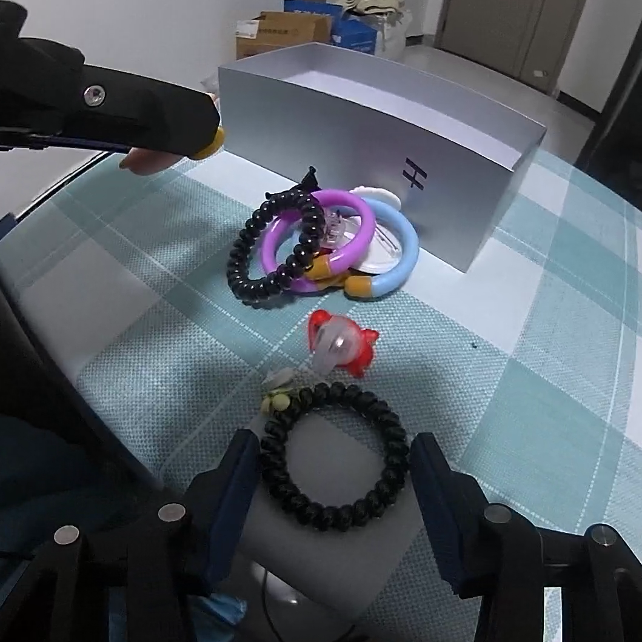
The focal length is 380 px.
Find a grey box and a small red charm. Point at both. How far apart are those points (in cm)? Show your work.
Grey box: pixel (362, 117), depth ≈ 14.9 cm
Small red charm: pixel (352, 347), depth ≈ 13.3 cm
Difference across the image ≈ 10.5 cm
Depth difference = 14.9 − 13.3 = 1.6 cm
Straight-line distance = √(difference across the image² + depth difference²) = √(10.5² + 1.6²) = 10.6 cm
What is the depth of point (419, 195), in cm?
16.3
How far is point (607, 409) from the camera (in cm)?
14.2
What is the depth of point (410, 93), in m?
0.210
